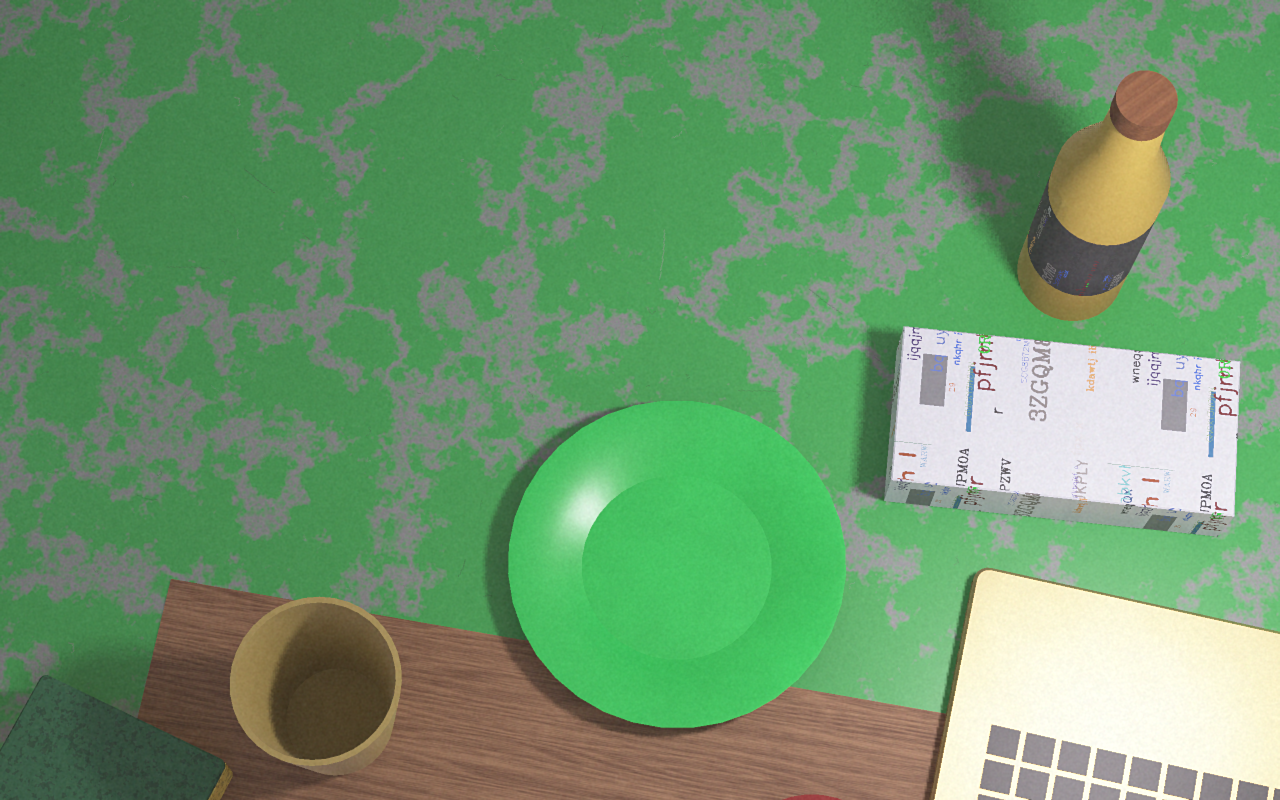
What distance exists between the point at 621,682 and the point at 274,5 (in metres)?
0.458

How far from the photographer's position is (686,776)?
53.86 inches

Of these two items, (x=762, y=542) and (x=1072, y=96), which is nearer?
(x=762, y=542)

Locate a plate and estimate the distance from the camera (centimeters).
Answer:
[677, 564], 140.1 centimeters

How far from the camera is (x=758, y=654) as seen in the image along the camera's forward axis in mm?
1378

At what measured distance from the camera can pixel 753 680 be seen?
137.1 cm

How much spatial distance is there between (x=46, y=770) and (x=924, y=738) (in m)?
0.464

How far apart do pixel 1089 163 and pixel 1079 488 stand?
0.185 metres

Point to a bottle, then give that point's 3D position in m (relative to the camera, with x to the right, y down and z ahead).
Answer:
[1100, 203], at (0.235, -0.100, 1.308)

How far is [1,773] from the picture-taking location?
1335 millimetres

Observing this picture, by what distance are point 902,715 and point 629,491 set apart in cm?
19.2

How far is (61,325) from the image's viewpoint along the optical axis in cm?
144.9

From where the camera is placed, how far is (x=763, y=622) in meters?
1.388

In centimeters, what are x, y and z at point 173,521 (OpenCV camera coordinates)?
(-25.7, 6.7, 141.3)

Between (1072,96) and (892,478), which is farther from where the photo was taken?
(1072,96)

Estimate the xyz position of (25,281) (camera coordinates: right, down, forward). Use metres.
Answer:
(-0.349, -0.067, 1.457)

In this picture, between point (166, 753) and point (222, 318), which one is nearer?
point (166, 753)

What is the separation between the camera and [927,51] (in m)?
1.504

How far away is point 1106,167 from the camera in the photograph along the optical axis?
128.9cm
